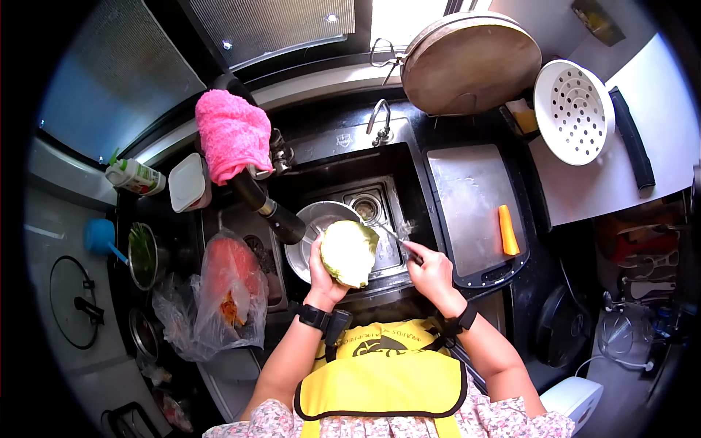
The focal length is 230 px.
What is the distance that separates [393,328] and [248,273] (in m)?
0.353

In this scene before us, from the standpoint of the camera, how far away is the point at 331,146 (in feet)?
1.806

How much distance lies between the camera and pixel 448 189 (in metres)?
0.526

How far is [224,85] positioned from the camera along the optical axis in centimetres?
18.6

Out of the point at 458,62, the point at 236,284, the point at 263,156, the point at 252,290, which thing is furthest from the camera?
the point at 252,290

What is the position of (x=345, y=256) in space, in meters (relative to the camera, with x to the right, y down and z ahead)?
(-0.041, 0.074, 0.398)

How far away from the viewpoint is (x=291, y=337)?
1.105 ft

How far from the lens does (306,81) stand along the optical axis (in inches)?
18.31

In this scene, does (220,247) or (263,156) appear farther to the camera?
(220,247)

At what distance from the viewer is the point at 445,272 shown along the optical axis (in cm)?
38.2

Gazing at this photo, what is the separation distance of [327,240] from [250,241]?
358mm

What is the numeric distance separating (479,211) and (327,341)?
1.499 ft

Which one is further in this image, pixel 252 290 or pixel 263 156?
pixel 252 290

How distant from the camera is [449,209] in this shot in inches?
20.44

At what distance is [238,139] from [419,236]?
0.604m

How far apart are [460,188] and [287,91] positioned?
1.632 feet

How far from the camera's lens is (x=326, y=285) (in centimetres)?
38.7

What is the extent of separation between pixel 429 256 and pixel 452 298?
0.089 metres

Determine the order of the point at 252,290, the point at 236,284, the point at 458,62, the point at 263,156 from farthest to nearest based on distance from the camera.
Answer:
the point at 252,290 → the point at 236,284 → the point at 458,62 → the point at 263,156

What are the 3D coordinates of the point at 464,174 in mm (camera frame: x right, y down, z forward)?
(250, -108, 537)

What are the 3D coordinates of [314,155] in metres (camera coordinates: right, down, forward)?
(-0.138, -0.155, 0.548)

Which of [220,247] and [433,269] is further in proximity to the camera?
[220,247]

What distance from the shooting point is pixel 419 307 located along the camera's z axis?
0.504 meters
